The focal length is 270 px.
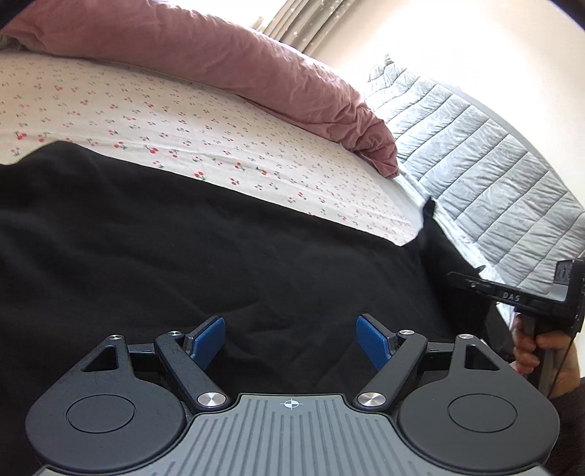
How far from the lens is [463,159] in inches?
42.30

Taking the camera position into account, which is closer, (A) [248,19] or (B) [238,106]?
(B) [238,106]

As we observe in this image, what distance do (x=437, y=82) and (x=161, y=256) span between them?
1744 mm

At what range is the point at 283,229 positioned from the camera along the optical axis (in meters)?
0.273

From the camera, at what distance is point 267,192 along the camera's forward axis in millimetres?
327

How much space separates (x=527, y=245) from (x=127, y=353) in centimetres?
127.6

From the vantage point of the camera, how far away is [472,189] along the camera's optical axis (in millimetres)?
1026

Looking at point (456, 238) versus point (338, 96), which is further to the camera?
point (456, 238)

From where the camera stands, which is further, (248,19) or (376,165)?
(248,19)

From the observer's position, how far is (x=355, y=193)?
1.884 ft

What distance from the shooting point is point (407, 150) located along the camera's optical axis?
1.274 metres

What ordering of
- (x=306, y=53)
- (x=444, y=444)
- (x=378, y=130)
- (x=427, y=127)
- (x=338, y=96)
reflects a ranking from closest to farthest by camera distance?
(x=444, y=444) → (x=338, y=96) → (x=378, y=130) → (x=427, y=127) → (x=306, y=53)

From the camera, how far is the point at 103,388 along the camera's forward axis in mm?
54

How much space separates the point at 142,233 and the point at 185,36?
1.607 ft

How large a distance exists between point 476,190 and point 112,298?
1318 mm

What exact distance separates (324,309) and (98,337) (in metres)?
0.175

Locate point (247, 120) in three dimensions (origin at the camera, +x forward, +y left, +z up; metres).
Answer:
(0.502, 0.094, 0.267)

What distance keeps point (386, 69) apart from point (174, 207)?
6.157ft

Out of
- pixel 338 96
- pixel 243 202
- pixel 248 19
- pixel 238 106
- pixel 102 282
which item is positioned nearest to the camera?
pixel 102 282

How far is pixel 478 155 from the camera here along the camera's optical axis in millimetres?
1030

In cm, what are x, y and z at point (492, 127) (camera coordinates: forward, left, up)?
(99.4, -99.7, 63.1)

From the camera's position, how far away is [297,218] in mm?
296

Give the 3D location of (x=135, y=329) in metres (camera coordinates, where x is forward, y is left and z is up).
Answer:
(0.123, 0.085, -0.041)
